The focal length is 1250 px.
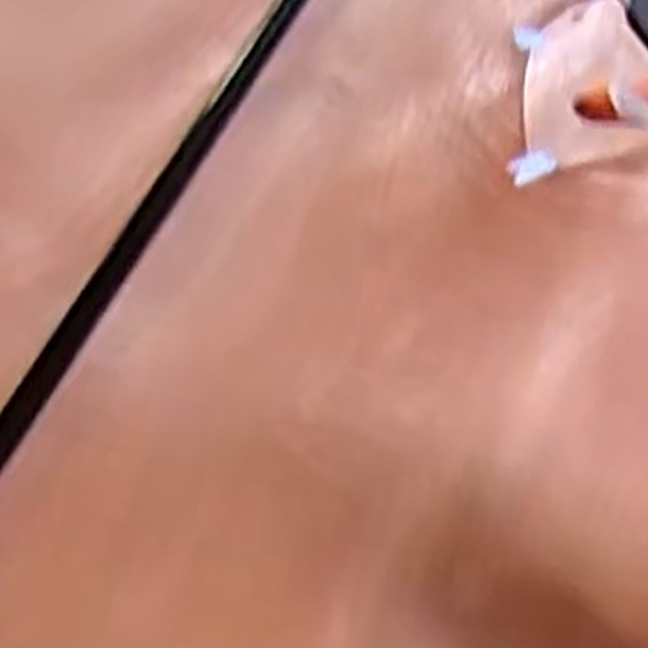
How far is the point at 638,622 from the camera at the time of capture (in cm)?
57.0

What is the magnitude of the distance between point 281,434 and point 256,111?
195 mm

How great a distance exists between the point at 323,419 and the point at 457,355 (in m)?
0.08

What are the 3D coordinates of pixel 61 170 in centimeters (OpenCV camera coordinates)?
(-14.6, -8.6, 70.3)

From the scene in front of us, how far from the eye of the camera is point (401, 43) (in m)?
0.72

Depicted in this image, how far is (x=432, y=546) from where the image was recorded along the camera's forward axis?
0.60 meters

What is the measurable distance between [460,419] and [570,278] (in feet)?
0.31

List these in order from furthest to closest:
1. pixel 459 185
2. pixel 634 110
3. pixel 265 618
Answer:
pixel 459 185 > pixel 265 618 > pixel 634 110

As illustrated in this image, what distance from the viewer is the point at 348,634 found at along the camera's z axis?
58.1cm

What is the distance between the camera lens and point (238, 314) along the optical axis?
0.66 metres

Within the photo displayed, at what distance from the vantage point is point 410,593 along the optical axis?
1.935 feet

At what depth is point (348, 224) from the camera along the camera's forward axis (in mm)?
675

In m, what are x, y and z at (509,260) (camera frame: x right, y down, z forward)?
(0.098, -0.033, 0.653)

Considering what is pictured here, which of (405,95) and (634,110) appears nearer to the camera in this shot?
(634,110)

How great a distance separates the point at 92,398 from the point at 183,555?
97 millimetres

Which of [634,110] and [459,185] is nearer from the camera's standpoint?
[634,110]

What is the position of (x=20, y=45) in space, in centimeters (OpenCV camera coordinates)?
(-18.0, -16.5, 74.5)

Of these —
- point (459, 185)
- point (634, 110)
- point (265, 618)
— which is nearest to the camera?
point (634, 110)

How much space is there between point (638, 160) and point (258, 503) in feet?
0.90

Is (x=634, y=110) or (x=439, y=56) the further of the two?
(x=439, y=56)

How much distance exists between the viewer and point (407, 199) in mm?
678

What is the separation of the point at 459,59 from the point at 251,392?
234 mm

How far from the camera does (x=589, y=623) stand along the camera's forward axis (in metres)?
0.57
